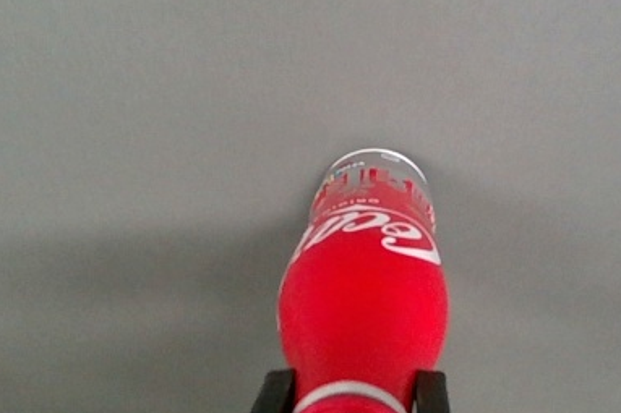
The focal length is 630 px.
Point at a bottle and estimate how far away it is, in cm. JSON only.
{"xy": [359, 303], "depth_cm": 15.7}
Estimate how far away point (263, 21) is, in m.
0.273
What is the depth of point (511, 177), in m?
0.295
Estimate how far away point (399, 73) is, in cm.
28.1
